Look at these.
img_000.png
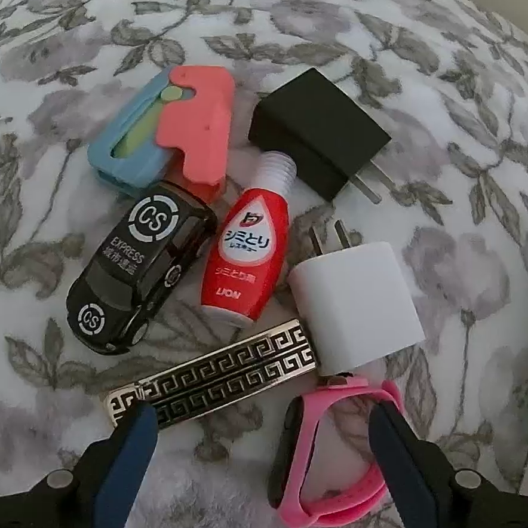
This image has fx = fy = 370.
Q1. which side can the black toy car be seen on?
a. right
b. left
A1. b. left

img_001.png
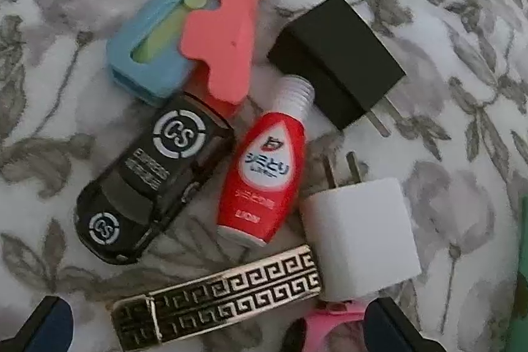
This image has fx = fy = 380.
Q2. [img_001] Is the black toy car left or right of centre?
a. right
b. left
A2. b. left

